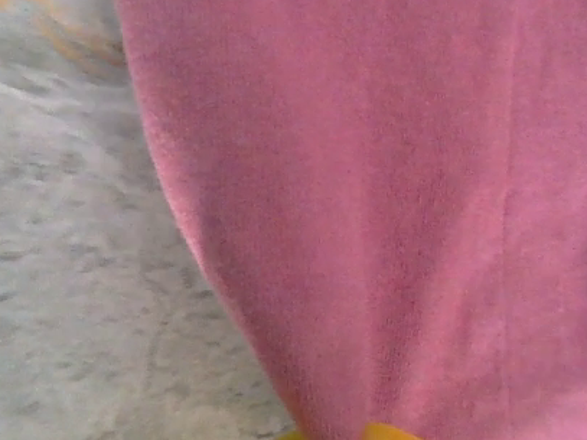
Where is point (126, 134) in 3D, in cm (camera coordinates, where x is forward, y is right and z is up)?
(8.4, -2.4, 1.2)

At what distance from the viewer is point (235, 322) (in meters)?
0.089

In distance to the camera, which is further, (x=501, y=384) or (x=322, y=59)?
(x=501, y=384)

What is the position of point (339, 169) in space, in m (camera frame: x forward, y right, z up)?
(0.091, 0.008, 0.008)

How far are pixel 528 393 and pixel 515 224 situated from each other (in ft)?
0.118

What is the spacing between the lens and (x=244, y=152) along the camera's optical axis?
83 mm

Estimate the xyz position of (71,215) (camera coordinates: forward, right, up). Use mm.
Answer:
(83, -31, 1)

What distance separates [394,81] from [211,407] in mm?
63

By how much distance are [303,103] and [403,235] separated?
29 millimetres

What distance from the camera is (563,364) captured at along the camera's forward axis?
0.116 m

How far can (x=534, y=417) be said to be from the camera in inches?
4.50

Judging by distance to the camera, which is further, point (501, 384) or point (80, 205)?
point (501, 384)

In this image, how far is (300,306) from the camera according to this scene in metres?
0.085

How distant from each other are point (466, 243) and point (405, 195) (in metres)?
0.016

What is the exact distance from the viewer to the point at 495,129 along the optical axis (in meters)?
0.104

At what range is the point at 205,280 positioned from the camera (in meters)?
0.092

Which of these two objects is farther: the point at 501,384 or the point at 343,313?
the point at 501,384

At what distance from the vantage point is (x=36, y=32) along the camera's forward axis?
3.08 inches

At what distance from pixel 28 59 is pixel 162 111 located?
1.8 cm

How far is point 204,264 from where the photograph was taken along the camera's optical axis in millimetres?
87
